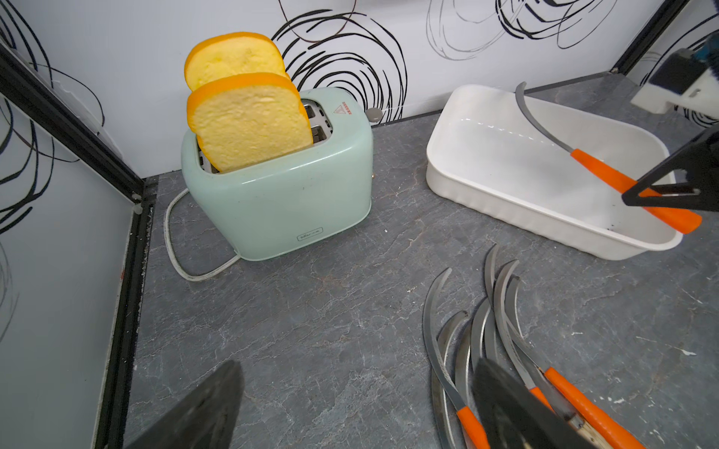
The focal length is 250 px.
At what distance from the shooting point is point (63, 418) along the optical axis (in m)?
0.299

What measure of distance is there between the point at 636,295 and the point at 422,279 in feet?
1.007

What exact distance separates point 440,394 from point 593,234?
0.939 ft

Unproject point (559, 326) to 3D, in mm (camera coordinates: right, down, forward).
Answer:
(276, 126, 343)

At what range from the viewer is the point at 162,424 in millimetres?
62

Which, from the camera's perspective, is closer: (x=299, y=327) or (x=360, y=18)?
(x=299, y=327)

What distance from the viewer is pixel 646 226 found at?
370 millimetres

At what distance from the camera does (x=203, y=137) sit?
231 millimetres

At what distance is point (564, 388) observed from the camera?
29.8 cm

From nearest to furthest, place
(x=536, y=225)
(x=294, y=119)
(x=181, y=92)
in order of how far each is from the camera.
1. (x=294, y=119)
2. (x=536, y=225)
3. (x=181, y=92)

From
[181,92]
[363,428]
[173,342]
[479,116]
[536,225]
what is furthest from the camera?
[479,116]

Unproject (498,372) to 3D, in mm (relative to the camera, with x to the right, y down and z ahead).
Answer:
(48, 46, 85)

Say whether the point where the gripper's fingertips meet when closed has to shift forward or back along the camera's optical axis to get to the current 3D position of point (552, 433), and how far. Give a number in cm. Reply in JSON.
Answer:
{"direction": "back", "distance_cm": 3.4}

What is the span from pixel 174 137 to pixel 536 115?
0.693 meters

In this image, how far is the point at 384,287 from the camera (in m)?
0.371

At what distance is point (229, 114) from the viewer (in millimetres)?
221

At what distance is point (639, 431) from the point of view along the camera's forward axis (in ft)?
0.938

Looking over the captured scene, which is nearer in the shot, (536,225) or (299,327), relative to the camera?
(299,327)

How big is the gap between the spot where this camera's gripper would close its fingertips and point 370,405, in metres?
0.253

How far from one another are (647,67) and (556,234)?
0.632 m

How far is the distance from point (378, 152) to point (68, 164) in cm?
50.7

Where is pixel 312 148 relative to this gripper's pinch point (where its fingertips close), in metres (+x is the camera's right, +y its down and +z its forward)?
(-0.050, -0.132, 0.184)

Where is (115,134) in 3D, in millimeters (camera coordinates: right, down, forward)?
(-426, -153, 444)

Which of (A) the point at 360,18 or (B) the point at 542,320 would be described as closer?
(B) the point at 542,320

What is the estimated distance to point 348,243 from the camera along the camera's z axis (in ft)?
1.334

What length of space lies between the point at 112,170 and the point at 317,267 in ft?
1.336

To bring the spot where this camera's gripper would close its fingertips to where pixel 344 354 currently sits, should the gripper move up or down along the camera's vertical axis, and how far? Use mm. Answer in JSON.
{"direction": "down", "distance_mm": 105}
